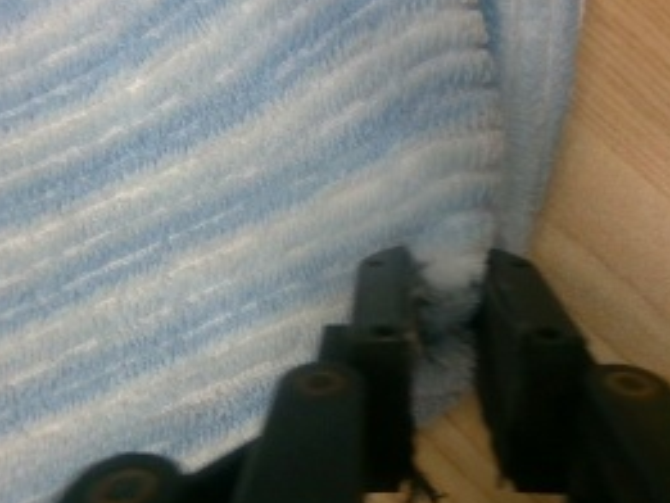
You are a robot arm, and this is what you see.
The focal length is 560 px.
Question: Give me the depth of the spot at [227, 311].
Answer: about 98 millimeters

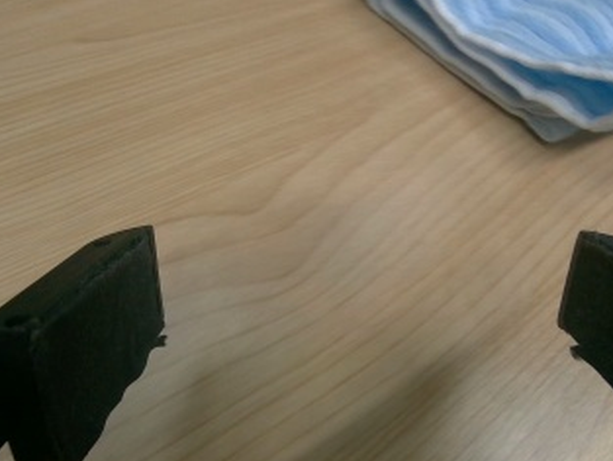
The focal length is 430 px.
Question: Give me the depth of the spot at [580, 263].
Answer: about 82 millimeters

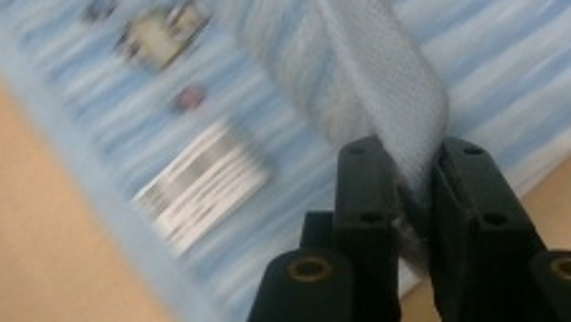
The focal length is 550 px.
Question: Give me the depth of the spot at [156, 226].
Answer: about 199 millimeters

